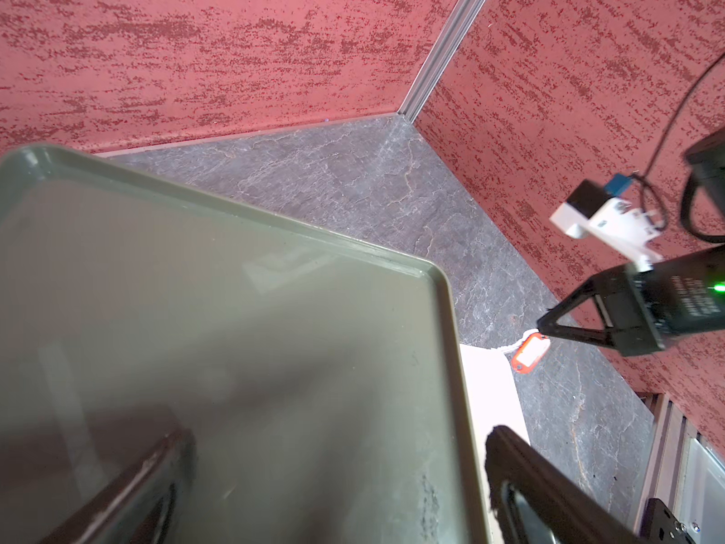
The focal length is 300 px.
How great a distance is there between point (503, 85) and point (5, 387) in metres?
0.735

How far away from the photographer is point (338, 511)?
0.348 ft

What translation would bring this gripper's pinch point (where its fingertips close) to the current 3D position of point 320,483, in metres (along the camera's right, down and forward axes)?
(-0.008, 0.020, 0.012)

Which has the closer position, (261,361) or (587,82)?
(261,361)

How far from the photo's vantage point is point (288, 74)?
458 millimetres

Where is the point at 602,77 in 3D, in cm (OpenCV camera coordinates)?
(37.4, -28.5, 50.7)

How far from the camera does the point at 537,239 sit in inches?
25.84

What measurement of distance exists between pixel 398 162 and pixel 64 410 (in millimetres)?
587

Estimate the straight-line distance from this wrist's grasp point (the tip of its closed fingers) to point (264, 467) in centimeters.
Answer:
3.0

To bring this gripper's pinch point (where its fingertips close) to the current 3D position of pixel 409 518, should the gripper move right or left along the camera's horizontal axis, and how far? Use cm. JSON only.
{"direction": "right", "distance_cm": 2.5}

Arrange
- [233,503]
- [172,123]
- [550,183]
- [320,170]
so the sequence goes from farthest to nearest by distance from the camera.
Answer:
[550,183]
[320,170]
[172,123]
[233,503]

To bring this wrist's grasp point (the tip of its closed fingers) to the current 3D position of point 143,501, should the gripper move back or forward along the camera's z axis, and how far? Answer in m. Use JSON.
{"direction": "back", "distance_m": 0.028}

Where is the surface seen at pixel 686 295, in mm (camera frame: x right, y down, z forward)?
(240, 16, 247)

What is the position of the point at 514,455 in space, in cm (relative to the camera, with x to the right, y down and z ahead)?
(4.0, 4.6, 8.5)

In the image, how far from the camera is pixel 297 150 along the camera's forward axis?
0.489m

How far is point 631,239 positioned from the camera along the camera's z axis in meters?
0.292

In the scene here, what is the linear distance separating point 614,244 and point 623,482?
0.366m

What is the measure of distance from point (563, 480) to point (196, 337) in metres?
0.116

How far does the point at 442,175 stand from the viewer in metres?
0.641

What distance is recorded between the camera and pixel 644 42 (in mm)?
467

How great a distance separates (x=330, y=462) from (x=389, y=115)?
0.688 meters

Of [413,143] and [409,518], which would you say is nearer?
[409,518]

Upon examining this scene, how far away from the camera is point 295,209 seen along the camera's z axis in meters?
0.430

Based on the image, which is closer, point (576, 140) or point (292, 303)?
point (292, 303)

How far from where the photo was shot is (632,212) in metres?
0.291

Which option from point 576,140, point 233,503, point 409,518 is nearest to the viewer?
point 233,503

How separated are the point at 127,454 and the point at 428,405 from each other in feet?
0.367
